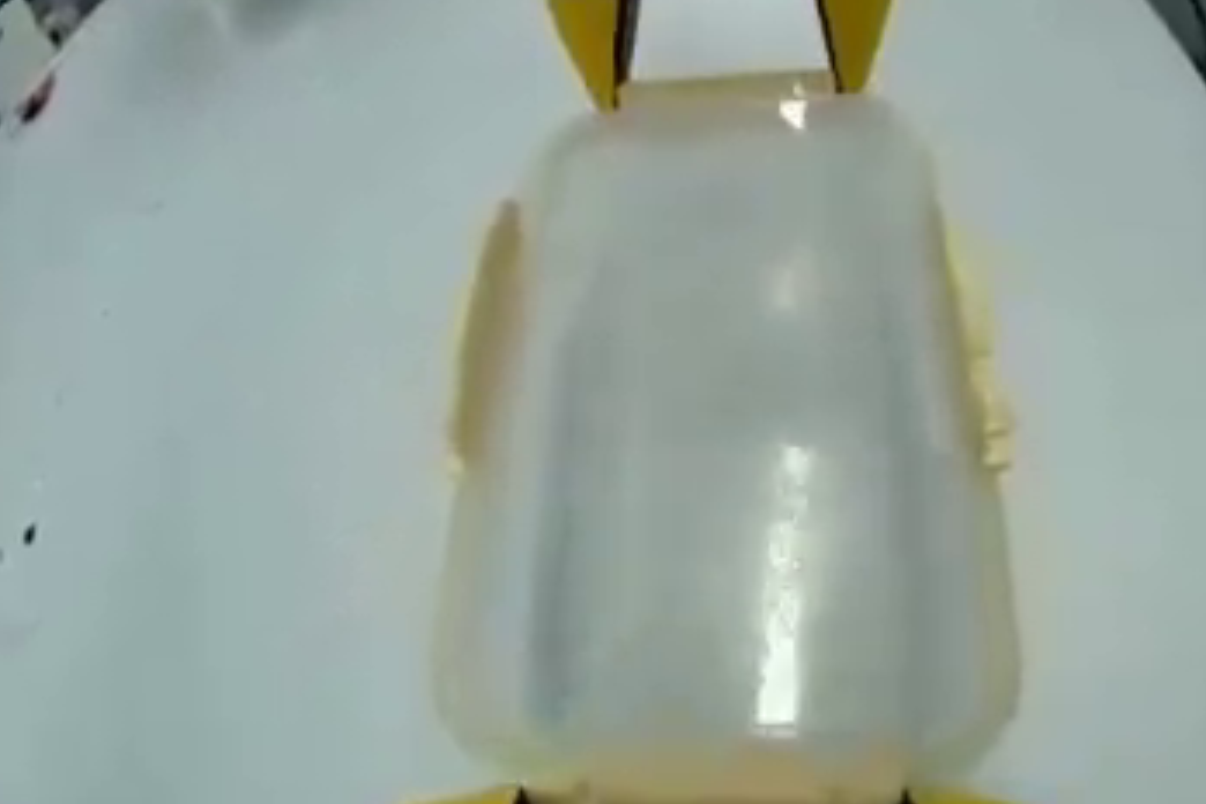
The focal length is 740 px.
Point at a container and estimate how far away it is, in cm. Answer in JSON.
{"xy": [722, 628], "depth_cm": 18.6}
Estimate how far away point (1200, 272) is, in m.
0.240
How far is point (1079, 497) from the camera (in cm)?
20.6
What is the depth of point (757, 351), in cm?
22.3
